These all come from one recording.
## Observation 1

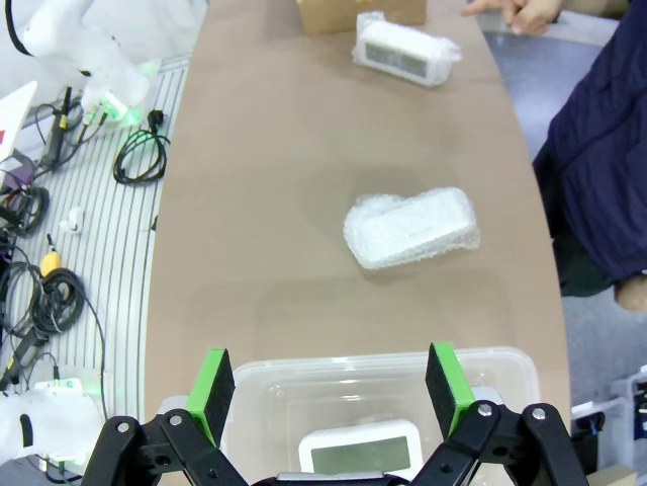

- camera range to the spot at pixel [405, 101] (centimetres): 56.2
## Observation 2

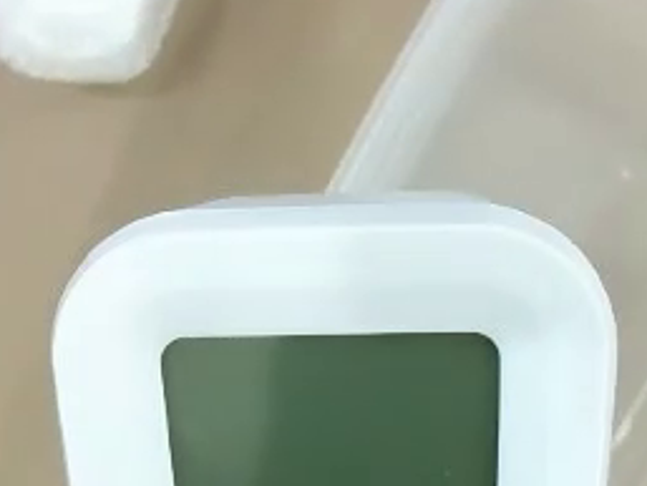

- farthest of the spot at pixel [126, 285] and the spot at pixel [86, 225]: spot at pixel [86, 225]
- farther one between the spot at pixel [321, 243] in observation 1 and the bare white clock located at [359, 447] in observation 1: spot at pixel [321, 243] in observation 1
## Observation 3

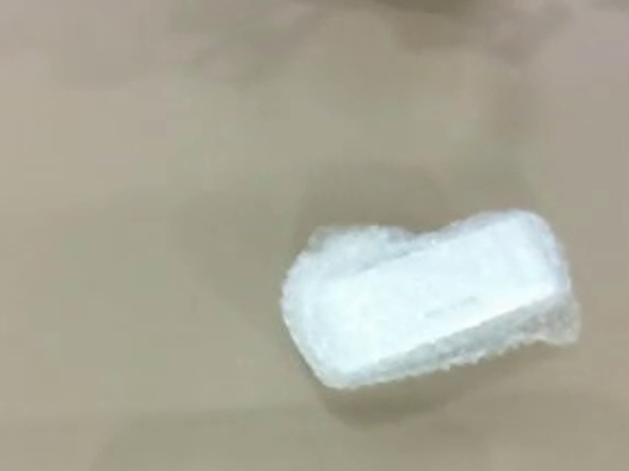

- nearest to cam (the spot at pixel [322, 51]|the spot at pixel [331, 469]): spot at pixel [331, 469]
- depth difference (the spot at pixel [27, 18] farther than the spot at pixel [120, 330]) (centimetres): 12.5
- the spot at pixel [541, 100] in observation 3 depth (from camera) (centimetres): 56.6
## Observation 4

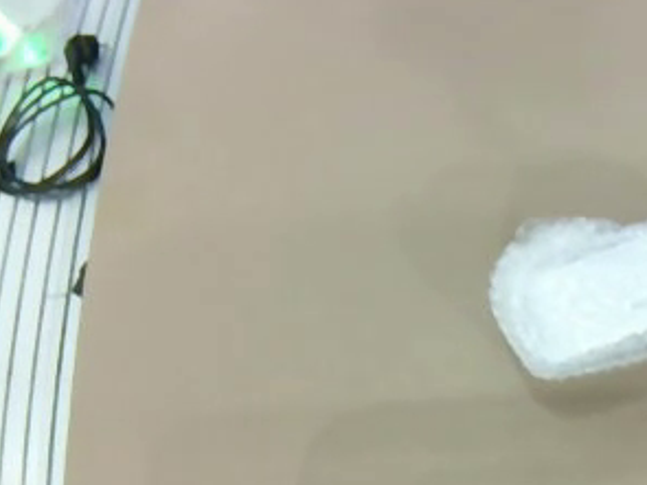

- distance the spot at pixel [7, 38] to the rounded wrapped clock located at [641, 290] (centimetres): 79.8
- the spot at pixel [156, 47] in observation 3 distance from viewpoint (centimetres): 60.3
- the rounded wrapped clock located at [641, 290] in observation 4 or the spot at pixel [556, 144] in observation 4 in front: rounded wrapped clock located at [641, 290] in observation 4
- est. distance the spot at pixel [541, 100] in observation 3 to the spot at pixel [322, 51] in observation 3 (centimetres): 16.3
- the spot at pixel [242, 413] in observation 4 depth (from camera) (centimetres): 50.9
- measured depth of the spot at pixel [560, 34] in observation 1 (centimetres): 172.1
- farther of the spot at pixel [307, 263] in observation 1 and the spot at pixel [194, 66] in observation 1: spot at pixel [194, 66] in observation 1
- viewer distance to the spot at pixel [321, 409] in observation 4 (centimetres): 49.6
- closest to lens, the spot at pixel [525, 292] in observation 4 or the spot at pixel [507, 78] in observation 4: spot at pixel [525, 292] in observation 4
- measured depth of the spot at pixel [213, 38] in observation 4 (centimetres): 65.7
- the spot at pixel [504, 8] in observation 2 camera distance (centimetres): 42.6
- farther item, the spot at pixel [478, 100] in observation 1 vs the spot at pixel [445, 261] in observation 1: spot at pixel [478, 100] in observation 1
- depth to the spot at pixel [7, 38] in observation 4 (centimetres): 90.0
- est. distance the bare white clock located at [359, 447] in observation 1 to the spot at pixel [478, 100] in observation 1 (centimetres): 54.8
